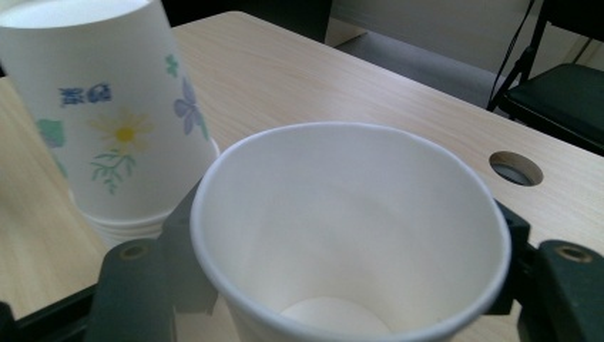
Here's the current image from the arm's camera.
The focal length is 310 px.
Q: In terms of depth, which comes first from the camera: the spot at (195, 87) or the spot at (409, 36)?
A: spot at (195, 87)
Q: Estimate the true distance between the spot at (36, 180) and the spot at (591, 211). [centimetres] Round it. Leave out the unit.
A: 50
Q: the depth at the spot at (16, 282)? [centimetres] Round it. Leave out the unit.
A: 21
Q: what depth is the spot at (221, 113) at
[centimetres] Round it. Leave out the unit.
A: 36
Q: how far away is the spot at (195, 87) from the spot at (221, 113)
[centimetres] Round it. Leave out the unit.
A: 7
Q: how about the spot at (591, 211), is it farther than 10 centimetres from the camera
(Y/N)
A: Y
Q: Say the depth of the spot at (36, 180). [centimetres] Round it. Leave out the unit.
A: 28
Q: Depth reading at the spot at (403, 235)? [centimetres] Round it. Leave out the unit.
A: 10
